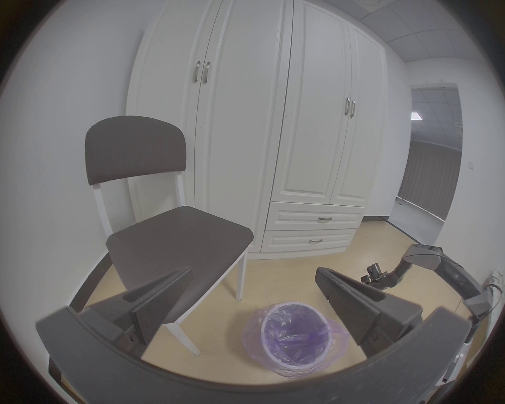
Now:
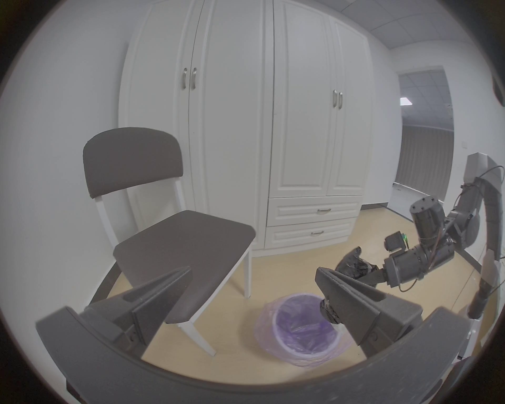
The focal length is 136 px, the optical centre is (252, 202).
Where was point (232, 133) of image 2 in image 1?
[240, 131]
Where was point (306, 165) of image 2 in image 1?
[311, 172]
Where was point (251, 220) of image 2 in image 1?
[250, 222]
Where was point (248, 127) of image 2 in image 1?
[256, 128]
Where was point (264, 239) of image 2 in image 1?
[261, 243]
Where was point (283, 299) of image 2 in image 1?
[275, 307]
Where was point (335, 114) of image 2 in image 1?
[346, 122]
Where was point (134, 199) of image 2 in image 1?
[134, 189]
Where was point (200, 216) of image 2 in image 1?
[199, 213]
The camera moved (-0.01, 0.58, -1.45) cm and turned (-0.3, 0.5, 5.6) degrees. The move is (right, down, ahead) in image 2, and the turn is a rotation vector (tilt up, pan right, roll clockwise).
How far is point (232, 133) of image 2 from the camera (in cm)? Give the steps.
Same point in image 1: (240, 131)
Lens distortion: too large to triangulate
Depth ≈ 59.7 cm
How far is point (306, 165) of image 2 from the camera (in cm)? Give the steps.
Same point in image 1: (311, 172)
Lens distortion: small
With the camera's turn undone = (311, 172) rotated by (0.3, -0.5, -5.6) degrees = (306, 166)
Disparity in y = 166 - 165 = 1 px, too small to triangulate
Depth ≈ 72.4 cm
